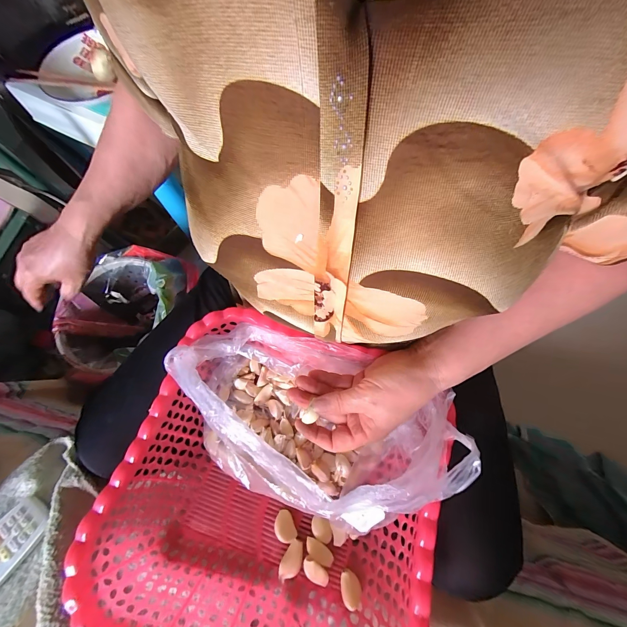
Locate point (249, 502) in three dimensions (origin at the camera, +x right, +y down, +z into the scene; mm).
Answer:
(-75, 222, 336)

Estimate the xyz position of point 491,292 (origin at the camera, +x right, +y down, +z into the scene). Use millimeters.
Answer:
(124, -15, 199)

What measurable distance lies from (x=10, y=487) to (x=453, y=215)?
0.555 metres

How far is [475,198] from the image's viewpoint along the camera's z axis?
16.0 centimetres

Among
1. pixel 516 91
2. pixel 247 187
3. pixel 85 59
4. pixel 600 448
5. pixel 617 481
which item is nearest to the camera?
pixel 516 91

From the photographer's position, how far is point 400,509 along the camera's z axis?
0.218m

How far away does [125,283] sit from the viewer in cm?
71.2

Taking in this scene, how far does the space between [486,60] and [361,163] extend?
65mm

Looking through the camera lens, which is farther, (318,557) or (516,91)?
(318,557)

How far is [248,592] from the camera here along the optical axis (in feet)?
0.952

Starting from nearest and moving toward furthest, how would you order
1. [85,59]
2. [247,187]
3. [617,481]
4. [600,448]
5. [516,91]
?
1. [516,91]
2. [247,187]
3. [85,59]
4. [617,481]
5. [600,448]

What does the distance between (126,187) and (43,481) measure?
1.259ft

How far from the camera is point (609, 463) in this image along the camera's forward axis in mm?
761

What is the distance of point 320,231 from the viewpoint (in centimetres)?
19.6

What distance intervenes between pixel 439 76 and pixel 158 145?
13.90 inches

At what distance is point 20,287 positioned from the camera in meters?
0.389

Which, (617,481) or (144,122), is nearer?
(144,122)

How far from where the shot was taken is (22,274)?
38.3 cm

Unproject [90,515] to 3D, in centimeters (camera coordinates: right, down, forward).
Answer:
(-20.8, 18.8, 26.7)

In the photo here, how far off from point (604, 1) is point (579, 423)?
1.909m

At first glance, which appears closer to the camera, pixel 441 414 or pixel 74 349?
pixel 441 414

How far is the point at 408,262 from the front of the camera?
193mm

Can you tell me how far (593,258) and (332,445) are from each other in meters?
0.274
